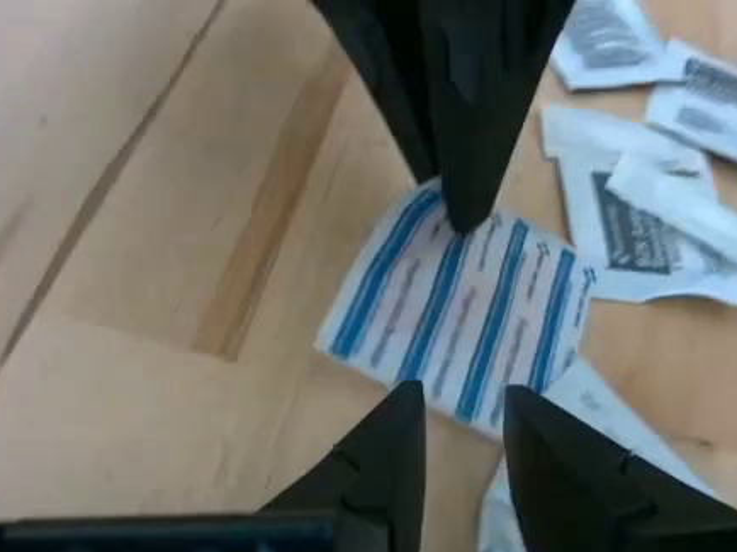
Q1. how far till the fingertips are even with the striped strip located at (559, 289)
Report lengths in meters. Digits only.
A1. 0.047

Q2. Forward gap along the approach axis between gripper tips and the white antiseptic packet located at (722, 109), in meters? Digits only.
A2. 0.118

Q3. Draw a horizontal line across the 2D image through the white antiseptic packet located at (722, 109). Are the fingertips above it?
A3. no

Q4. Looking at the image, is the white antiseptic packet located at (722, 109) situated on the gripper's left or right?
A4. right

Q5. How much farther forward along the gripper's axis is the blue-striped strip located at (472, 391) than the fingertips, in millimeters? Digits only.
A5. 21

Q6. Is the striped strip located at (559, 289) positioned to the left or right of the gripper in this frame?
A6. right

